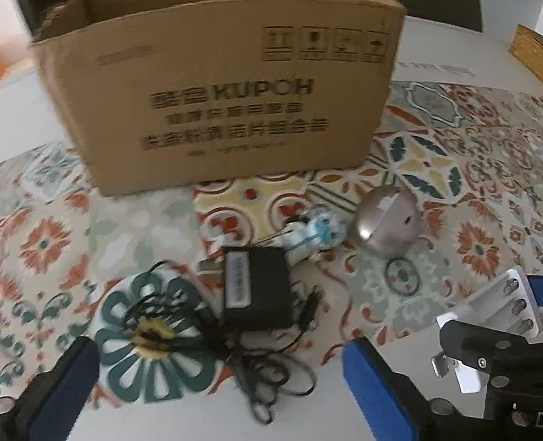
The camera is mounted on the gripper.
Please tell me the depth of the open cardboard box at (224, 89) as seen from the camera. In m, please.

Approx. 0.190 m.

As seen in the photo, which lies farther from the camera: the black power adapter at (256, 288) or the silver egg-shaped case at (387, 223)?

The silver egg-shaped case.

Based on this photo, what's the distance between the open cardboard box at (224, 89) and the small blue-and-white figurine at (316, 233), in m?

Approx. 0.111 m.

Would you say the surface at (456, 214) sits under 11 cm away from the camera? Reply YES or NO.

NO.

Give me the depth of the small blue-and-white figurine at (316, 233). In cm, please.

Approx. 21.7 cm.

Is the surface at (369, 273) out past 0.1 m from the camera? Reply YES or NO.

YES.

